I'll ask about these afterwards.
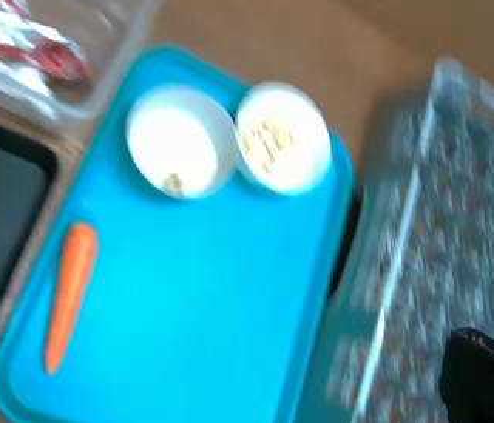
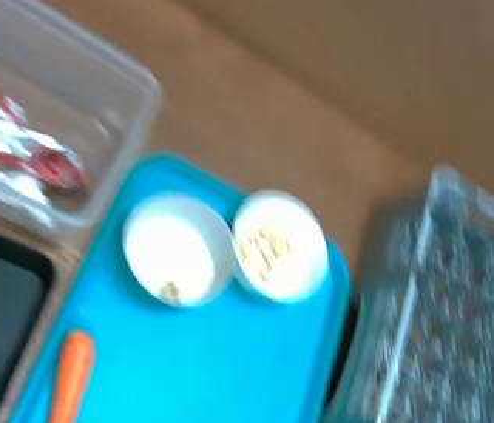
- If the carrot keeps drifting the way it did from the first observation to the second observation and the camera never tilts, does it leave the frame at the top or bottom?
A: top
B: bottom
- B
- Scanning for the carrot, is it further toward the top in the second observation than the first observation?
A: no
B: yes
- A
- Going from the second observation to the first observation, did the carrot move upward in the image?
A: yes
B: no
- A
